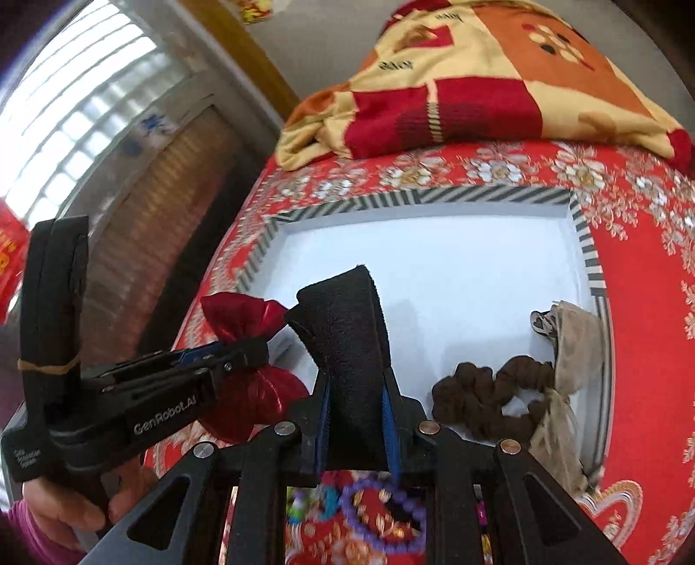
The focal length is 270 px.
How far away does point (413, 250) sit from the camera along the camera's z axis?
9.34 inches

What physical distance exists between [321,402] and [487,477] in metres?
0.065

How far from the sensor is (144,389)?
0.263ft

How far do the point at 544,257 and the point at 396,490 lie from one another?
0.688ft

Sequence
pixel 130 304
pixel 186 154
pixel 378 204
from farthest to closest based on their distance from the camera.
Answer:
1. pixel 186 154
2. pixel 130 304
3. pixel 378 204

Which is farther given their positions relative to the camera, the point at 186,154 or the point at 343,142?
the point at 186,154

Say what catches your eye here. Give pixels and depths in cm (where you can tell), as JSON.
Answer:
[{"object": "purple bead bracelet", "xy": [369, 512]}, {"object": "brown scrunchie", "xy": [482, 399], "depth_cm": 13.8}]

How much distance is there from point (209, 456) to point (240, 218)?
45.7 cm

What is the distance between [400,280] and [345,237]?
9.1 centimetres

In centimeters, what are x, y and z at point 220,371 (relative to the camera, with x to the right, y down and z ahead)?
(-6.6, 3.3, 12.3)

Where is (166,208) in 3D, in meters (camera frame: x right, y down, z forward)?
(-0.368, -0.200, 0.419)

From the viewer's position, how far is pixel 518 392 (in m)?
0.141

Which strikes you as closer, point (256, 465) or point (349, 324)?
point (256, 465)

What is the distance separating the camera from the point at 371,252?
25.8 centimetres

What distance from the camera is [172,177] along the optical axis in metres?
0.413

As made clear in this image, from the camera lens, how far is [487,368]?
0.151 metres

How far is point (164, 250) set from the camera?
0.431 m

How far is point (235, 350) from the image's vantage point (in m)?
0.156
